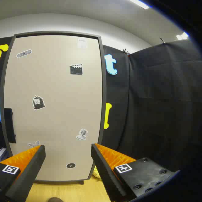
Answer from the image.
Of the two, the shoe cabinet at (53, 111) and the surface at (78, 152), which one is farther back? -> I'd go with the surface at (78, 152).
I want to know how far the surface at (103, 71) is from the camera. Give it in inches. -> Roughly 13.9 inches.
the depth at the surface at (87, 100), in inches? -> Roughly 13.0 inches from the viewpoint.
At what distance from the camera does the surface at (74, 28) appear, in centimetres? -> It's roughly 82.0 centimetres from the lens.
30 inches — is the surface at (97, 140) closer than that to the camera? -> Yes.
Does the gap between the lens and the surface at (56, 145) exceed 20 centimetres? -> Yes.
